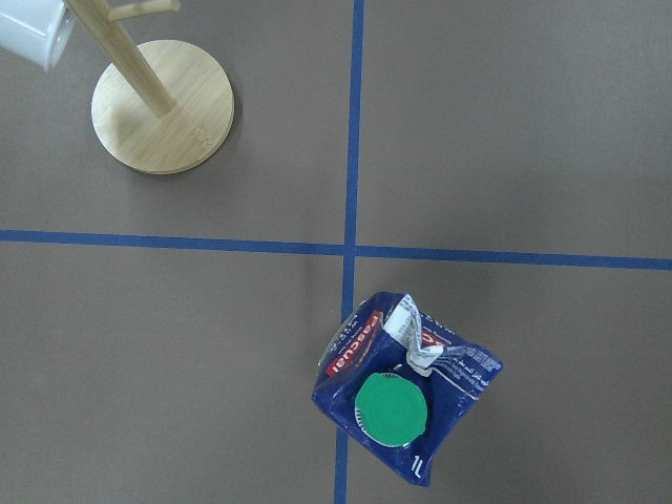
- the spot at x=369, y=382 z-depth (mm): 223
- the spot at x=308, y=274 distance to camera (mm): 426
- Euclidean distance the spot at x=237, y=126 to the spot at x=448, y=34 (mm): 215
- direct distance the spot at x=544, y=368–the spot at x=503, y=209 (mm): 141
